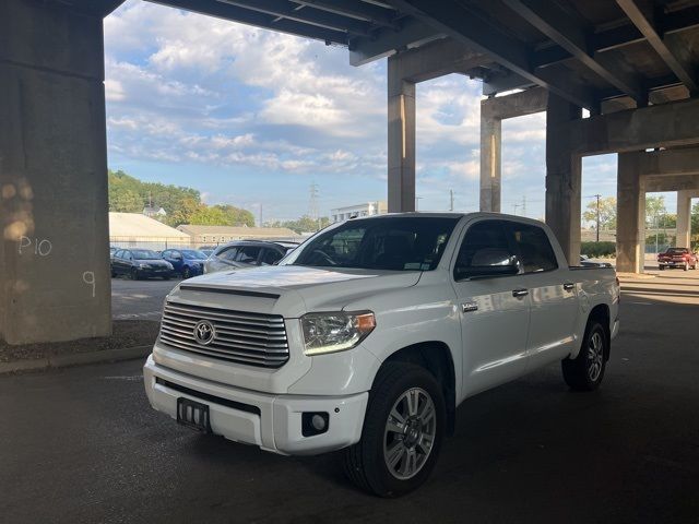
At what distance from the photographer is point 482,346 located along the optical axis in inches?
179

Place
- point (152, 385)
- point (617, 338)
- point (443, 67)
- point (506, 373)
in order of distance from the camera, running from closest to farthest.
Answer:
point (152, 385) → point (506, 373) → point (617, 338) → point (443, 67)

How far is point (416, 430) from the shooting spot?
3.89m

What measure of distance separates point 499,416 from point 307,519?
9.17 feet

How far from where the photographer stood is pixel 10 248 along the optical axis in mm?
8227

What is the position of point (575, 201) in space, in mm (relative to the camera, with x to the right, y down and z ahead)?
(9898, -2660, 24625)

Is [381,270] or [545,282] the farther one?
[545,282]

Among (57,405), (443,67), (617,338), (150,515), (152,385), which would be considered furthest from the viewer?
(443,67)

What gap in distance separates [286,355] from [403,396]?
89 cm

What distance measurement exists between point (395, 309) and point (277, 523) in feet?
4.99

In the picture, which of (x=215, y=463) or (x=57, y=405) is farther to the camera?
(x=57, y=405)

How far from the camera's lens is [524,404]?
6070 millimetres

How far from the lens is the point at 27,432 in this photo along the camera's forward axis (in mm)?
5082

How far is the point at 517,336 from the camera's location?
500 centimetres

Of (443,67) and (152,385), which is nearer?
(152,385)

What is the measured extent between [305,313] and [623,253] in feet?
110

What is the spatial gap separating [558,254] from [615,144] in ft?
62.8

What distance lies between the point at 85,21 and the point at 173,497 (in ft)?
26.5

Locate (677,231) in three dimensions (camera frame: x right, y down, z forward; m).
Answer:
(30.05, -2.75, 51.38)

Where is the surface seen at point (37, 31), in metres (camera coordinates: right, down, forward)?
(-4.72, -3.49, 8.48)

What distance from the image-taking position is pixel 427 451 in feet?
13.0

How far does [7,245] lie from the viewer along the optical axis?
8.23m

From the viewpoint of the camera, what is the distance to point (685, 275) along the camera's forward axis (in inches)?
1297
